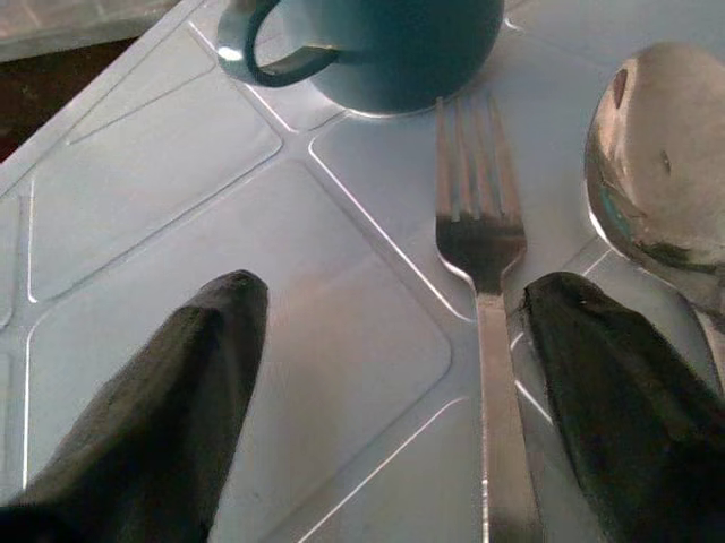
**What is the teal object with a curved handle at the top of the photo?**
A mug

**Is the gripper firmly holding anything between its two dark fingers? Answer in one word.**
No

**Distance of the surface at (257, 104) from the lens in inches? Return JSON.**
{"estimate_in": 7}

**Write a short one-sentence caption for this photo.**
A robot gripper reaches over a pale, grooved surface with a fork, a spoon and a teal mug on it.

**Depth reading at the surface at (212, 137) in inches? Return JSON.**
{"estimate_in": 7}

